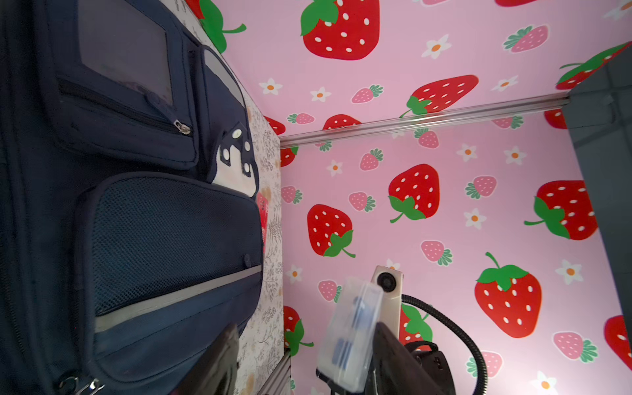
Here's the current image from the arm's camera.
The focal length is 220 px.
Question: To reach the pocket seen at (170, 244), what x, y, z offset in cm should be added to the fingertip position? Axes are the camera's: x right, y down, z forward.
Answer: [-12.5, -1.9, 10.8]

